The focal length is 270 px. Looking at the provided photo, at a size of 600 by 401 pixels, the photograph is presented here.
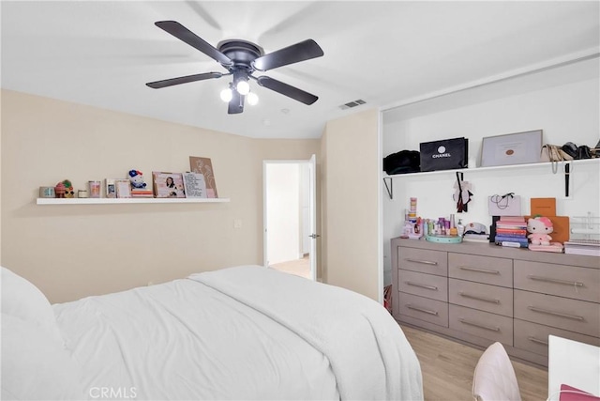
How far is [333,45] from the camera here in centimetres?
179

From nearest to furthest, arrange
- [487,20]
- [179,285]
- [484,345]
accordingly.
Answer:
1. [487,20]
2. [179,285]
3. [484,345]

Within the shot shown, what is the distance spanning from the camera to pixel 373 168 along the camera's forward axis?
9.89 feet

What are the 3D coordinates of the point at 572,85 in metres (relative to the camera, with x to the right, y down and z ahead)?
(2.39, -1.01, 2.41)

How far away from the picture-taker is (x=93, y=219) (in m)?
2.82

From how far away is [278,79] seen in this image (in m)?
2.27

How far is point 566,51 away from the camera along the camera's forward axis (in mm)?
1904

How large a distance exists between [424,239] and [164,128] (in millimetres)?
3286

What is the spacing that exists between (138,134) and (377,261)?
3030mm

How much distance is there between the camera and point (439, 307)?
2.72 metres

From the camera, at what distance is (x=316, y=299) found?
1708mm

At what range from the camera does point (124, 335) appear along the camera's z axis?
131cm

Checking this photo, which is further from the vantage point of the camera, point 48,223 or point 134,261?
point 134,261

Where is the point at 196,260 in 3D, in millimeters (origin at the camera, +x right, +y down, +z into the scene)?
(-1337, 774, 3545)

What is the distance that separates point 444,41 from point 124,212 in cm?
333

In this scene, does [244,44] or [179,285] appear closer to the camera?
[244,44]

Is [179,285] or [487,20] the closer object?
[487,20]

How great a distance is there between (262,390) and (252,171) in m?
3.33

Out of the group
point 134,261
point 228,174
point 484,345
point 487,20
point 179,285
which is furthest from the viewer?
point 228,174

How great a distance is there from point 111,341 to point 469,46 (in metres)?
2.66

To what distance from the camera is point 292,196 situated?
610cm

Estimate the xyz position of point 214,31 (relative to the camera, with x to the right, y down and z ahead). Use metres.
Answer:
(-0.51, -1.00, 1.63)

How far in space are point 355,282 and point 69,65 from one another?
3238 mm
